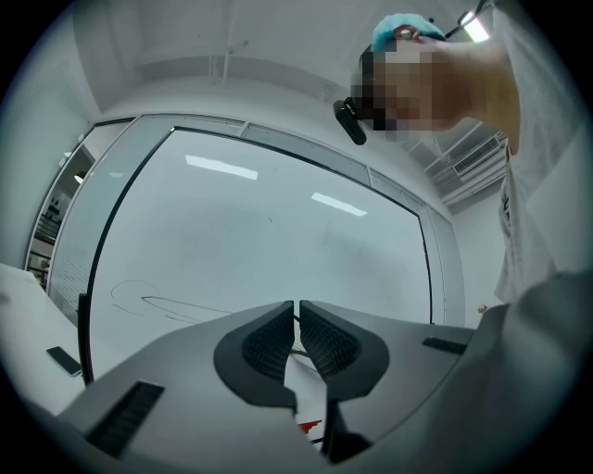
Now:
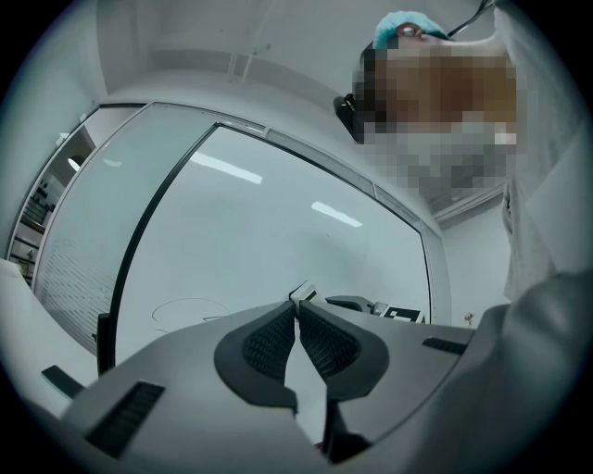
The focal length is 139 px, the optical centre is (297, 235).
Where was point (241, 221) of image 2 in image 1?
[176, 215]
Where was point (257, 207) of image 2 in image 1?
[192, 200]
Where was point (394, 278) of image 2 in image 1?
[372, 270]
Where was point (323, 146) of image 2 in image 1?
[308, 134]
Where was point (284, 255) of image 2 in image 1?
[213, 244]
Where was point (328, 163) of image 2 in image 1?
[313, 150]
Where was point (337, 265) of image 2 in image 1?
[280, 255]
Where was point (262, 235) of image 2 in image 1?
[193, 226]
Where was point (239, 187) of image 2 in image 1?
[179, 184]
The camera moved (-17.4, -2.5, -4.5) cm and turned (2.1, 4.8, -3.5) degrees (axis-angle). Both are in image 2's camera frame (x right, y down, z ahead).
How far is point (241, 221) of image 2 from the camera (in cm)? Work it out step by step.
Match in image 1: (176, 215)
Lens distortion: too large to triangulate
Estimated depth ~ 28.2 cm
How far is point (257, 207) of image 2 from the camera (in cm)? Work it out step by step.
Match in image 1: (192, 200)
Lens distortion: too large to triangulate
Estimated depth ~ 30.7 cm
